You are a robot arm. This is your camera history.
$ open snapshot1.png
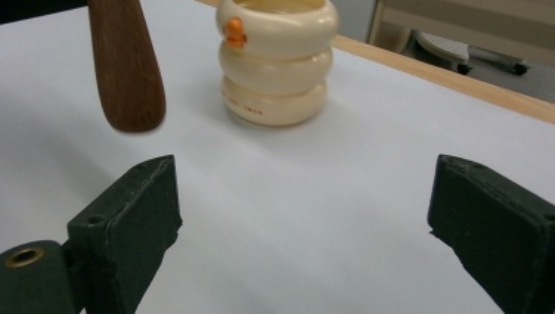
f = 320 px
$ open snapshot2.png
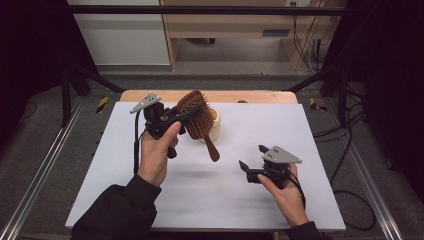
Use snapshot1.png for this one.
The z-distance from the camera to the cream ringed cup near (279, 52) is 24.2 cm.
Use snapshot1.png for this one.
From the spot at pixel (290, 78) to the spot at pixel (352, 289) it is 16.2 cm.
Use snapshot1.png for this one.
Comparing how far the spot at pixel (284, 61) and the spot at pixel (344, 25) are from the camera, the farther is the spot at pixel (344, 25).
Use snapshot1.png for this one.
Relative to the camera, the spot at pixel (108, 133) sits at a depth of 27.7 cm.
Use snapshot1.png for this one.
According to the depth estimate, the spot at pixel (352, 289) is 18.6 cm from the camera.
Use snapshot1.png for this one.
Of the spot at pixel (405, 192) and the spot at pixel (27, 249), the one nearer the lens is the spot at pixel (27, 249).
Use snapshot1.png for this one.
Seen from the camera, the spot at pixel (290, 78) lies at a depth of 26.0 cm.
